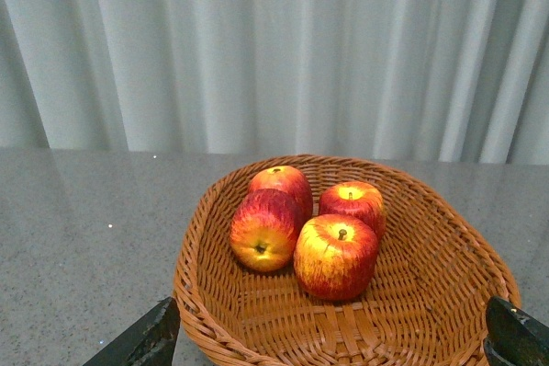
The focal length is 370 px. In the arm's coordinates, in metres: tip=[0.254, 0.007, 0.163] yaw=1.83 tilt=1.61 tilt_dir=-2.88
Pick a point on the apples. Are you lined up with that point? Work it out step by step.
Apples: at (337, 257)
Where the gripper would land if lowered vertically: below the image
Offset right in the image ≈ 0.026 m
Offset up in the image ≈ 0.154 m
Image right, in the arm's axes = (cos(yaw), sin(yaw)) = (cos(1.83), sin(1.83)) = (-0.256, 0.967)
Image up, in the arm's axes = (-sin(yaw), cos(yaw)) = (-0.967, -0.256)
Move = offset right * image right + offset up * image up = 0.026 * (-0.256, 0.967) + 0.154 * (-0.967, -0.256) = (-0.156, -0.014) m
Target = tip + move = (0.254, 0.007) + (-0.156, -0.014) = (0.098, -0.007) m
Distance to move = sqrt((-0.156)^2 + (-0.014)^2) = 0.157 m
Lined up (within 0.02 m)? 0.157 >= 0.02, so no
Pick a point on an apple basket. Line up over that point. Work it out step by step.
Apple basket: at (413, 341)
Where the gripper would land if lowered vertically: below the image
Offset right in the image ≈ 0.084 m
Offset up in the image ≈ 0.121 m
Image right, in the arm's axes = (cos(yaw), sin(yaw)) = (cos(1.83), sin(1.83)) = (-0.256, 0.967)
Image up, in the arm's axes = (-sin(yaw), cos(yaw)) = (-0.967, -0.256)
Move = offset right * image right + offset up * image up = 0.084 * (-0.256, 0.967) + 0.121 * (-0.967, -0.256) = (-0.139, 0.050) m
Target = tip + move = (0.254, 0.007) + (-0.139, 0.050) = (0.115, 0.057) m
Distance to move = sqrt((-0.139)^2 + 0.050^2) = 0.148 m
Already lined up (within 0.02 m)? 0.148 >= 0.02, so no
